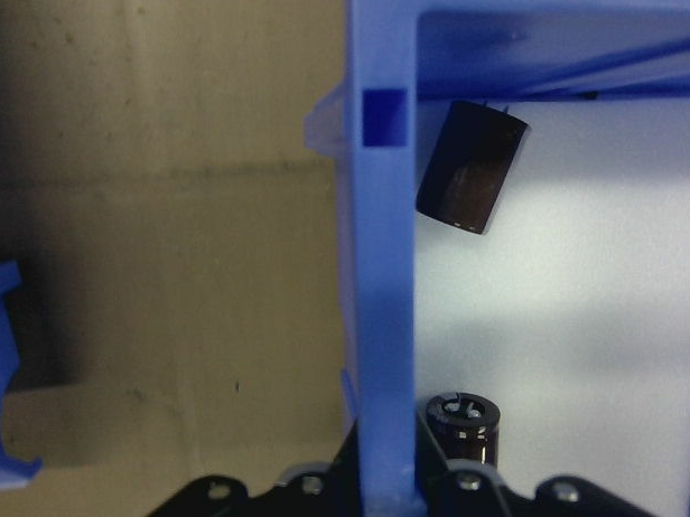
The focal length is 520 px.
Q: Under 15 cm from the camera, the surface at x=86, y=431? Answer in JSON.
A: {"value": false}
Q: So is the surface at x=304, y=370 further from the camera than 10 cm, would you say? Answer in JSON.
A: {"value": true}
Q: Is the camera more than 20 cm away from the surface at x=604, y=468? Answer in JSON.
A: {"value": true}
